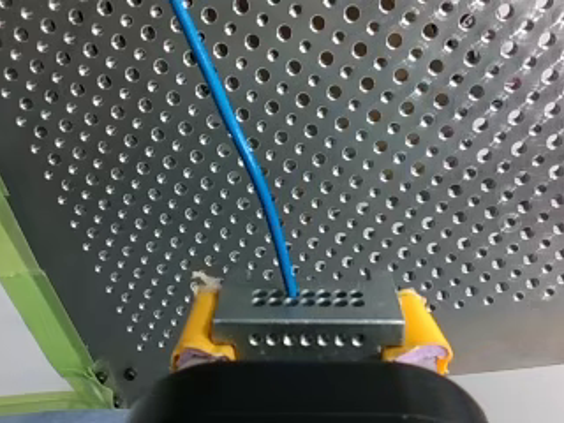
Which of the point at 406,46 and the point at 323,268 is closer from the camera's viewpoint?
the point at 406,46

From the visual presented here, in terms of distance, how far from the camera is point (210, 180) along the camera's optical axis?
0.37 m

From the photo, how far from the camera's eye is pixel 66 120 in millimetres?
365

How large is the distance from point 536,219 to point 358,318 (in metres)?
0.27

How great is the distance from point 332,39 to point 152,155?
0.14 meters

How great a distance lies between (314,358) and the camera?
0.11 metres

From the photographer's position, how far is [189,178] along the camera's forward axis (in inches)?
14.44

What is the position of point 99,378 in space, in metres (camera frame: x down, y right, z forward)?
(0.147, -0.161, 0.474)

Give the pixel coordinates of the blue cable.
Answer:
(237, 140)

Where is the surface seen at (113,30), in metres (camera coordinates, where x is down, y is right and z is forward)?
(-0.109, -0.101, 0.329)

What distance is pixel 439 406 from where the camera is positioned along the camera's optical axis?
0.08 metres

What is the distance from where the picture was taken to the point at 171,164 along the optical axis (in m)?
0.37

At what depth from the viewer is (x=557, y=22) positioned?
28.5cm

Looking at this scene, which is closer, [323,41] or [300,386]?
[300,386]

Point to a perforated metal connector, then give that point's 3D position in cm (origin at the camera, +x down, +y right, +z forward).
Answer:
[307,311], at (2.1, 0.5, 11.3)

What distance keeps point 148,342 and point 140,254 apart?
8.7 centimetres

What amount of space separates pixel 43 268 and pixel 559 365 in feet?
1.32

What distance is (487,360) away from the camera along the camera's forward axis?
1.301 feet
